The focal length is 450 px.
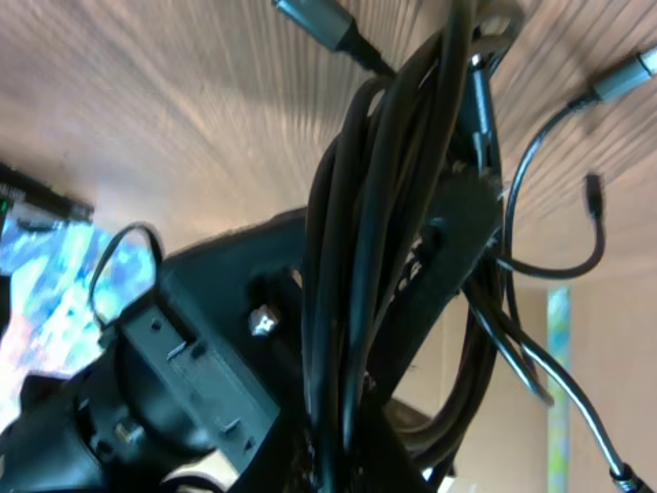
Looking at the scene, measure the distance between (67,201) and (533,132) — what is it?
458 mm

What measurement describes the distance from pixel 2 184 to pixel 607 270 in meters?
0.735

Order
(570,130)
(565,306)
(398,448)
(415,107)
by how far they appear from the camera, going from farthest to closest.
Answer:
(565,306), (570,130), (415,107), (398,448)

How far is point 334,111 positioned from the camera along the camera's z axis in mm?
249

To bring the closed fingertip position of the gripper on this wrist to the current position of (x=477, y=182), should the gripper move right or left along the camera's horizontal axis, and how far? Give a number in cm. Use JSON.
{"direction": "right", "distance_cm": 3.6}

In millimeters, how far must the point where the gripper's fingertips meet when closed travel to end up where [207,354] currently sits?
37

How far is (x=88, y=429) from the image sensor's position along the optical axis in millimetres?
164

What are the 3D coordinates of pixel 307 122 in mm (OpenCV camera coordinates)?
(-13, -74, 265)

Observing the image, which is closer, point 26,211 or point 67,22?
point 67,22

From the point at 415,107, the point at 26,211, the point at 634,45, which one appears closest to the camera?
the point at 415,107

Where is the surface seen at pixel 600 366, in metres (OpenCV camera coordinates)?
(0.455, 0.201, 0.730)

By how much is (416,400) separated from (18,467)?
80.0 cm

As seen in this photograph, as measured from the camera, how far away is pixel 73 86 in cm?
24.5

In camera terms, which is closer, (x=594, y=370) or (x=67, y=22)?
(x=67, y=22)

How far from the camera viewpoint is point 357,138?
9.5 cm

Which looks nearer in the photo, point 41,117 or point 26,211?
point 41,117

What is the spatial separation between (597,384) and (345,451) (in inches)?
32.41

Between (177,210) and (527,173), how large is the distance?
0.363m

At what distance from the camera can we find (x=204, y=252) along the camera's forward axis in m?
0.110

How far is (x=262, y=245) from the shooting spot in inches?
4.34

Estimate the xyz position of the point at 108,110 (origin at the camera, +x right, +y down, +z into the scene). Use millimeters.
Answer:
(-133, -82, 270)

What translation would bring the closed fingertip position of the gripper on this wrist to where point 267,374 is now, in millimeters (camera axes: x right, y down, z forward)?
(-16, -3, 12)

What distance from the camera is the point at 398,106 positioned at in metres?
0.093

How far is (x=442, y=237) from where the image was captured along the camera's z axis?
112 mm

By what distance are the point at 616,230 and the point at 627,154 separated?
0.656 ft

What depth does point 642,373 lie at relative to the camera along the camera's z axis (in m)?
0.631

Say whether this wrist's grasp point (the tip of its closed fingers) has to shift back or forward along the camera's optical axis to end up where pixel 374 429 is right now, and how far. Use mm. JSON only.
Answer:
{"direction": "back", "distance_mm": 25}
